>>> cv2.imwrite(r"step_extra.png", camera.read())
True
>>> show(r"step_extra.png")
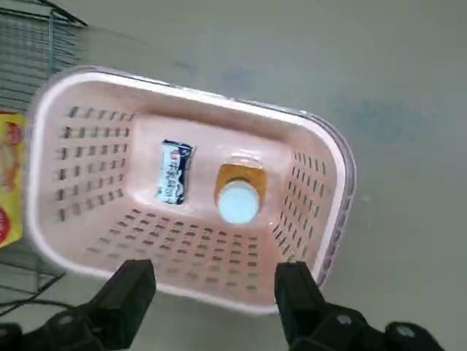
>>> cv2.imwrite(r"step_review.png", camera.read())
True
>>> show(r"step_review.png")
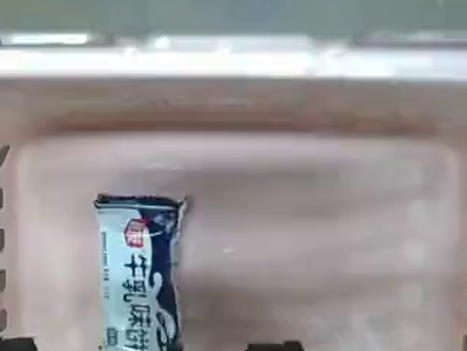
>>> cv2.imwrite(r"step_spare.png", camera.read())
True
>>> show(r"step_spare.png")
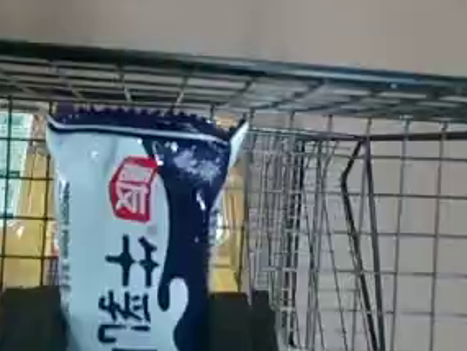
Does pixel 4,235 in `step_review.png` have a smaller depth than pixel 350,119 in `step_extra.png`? yes
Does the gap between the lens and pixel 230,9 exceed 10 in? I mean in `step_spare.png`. yes
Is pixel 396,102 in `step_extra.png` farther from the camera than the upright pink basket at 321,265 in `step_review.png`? yes
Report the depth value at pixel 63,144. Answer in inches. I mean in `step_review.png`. 12 in
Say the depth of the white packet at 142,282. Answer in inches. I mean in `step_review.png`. 11 in
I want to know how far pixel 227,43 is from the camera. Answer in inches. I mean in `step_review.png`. 5 in
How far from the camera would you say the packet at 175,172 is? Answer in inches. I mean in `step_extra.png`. 16 in
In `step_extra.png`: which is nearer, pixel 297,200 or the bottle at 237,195 the bottle at 237,195
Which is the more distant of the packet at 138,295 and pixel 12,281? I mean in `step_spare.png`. pixel 12,281
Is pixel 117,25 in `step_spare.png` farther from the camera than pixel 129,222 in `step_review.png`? yes
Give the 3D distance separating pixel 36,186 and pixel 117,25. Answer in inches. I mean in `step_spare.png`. 9 in
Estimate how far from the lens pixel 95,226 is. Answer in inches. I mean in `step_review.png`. 12 in
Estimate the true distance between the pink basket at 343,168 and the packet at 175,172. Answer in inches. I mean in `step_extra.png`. 9 in
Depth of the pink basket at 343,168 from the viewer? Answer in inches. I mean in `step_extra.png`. 10 in
